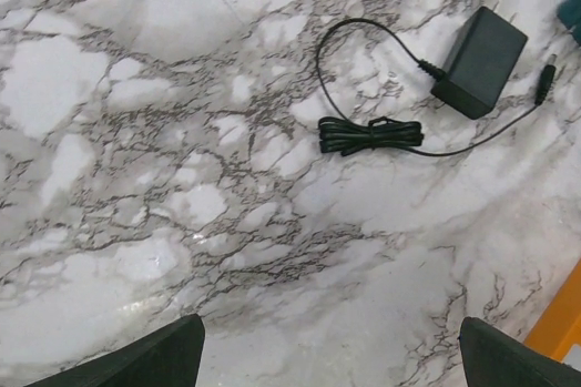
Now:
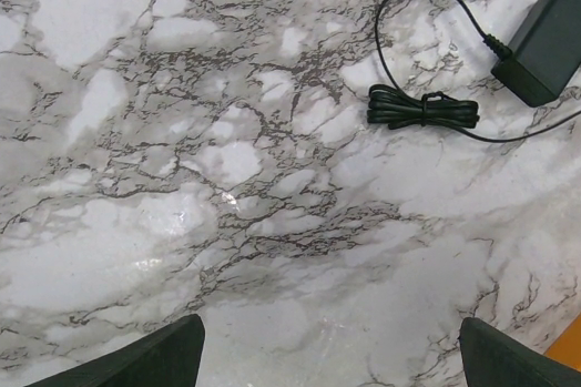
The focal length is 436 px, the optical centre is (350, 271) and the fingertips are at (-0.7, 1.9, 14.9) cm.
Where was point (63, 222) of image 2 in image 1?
[45, 279]
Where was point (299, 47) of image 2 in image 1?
[249, 91]
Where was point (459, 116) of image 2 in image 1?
[405, 137]
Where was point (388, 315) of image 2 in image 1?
[364, 329]
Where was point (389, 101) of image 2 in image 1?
[338, 131]
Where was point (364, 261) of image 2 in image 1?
[334, 281]
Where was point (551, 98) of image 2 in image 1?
[487, 109]
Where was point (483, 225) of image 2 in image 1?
[443, 234]
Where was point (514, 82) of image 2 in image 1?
[452, 99]
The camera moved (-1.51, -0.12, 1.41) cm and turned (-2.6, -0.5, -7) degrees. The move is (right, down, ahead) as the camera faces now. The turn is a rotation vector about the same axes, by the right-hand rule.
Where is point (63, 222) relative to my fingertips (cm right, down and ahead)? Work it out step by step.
Same point in image 1: (45, 279)
Lens distortion: small
With the camera's turn undone = (45, 279) rotated by (2.6, 0.5, 7) degrees = (52, 222)
Shift in x = 52 − 63 = -11 px
Pixels from centre = 52 − 350 = -298 px
Depth = (focal length × move right − pixels from centre × move ahead) / shift = (436 × (-1.51) − (-298) × 1.41) / (-11) = (-658.36 − (-420.18)) / (-11) = -238.18 / (-11) = 21.7 cm
Right of the camera ≈ -14.5 cm
Down from the camera ≈ -2.5 cm
Offset = (right, down, depth) − fingertips = (-14.5, -2.5, 21.7) − (-0.7, 1.9, 14.9) = (-13.8, -4.4, 6.8) cm
Between the fingers? no
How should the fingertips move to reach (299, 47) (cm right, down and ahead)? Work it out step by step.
Same point in image 1: (249, 91)
Lens distortion: small
With the camera's turn undone = (249, 91) rotated by (2.6, 0.5, 7) degrees = (275, 57)
Shift in x = 275 − 299 = -24 px
Pixels from centre = 275 − 350 = -75 px
Depth = (focal length × move right − pixels from centre × move ahead) / shift = (436 × (-1.51) − (-75) × 1.41) / (-24) = (-658.36 − (-105.75)) / (-24) = -552.61 / (-24) = 23.0 cm
Right of the camera = (x − centre x) × depth / focal length = (299 − 350) × 23.0 / 436 = -2.7 cm
Down from the camera = (y − centre y) × depth / focal length = (47 − 271) × 23.0 / 436 = -11.8 cm
Offset = (right, down, depth) − fingertips = (-2.7, -11.8, 23.0) − (-0.7, 1.9, 14.9) = (-2.0, -13.7, 8.1) cm
Between the fingers? no
